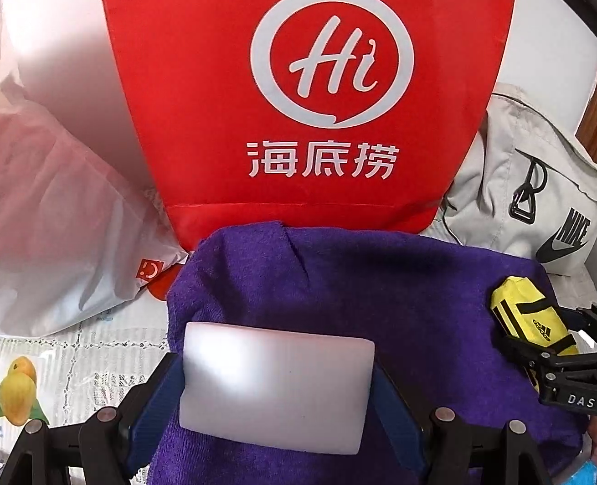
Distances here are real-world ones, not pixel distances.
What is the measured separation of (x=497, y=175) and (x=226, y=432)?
286 mm

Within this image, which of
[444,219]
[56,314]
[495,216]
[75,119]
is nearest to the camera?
[56,314]

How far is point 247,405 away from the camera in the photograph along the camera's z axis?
94 millimetres

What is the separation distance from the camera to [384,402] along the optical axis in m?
0.083

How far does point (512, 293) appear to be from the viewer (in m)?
0.192

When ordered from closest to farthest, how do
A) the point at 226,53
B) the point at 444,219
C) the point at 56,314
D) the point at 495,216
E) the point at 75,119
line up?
1. the point at 226,53
2. the point at 56,314
3. the point at 75,119
4. the point at 495,216
5. the point at 444,219

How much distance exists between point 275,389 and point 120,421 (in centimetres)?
5.9

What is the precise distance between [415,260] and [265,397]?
0.167m

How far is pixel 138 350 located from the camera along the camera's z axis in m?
0.166

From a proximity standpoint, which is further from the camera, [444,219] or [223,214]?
[444,219]

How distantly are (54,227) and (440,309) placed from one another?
27.9 centimetres

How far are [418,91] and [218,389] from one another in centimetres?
18.3

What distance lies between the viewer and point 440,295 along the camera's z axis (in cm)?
21.4

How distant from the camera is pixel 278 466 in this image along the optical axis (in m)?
0.125

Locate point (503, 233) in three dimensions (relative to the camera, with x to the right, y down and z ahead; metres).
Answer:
(0.198, -0.017, 0.217)

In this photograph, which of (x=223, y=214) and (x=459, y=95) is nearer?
(x=459, y=95)

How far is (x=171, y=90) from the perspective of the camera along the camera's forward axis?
12.1 cm

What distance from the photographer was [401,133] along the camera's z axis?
15.8 centimetres

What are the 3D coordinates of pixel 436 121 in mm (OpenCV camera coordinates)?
(88, -80, 152)

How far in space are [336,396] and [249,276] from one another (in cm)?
11.3

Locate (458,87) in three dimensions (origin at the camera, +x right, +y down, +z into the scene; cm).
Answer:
(9.9, -9.8, 13.2)

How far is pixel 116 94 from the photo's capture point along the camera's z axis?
0.171m

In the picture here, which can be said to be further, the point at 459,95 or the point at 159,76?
the point at 459,95
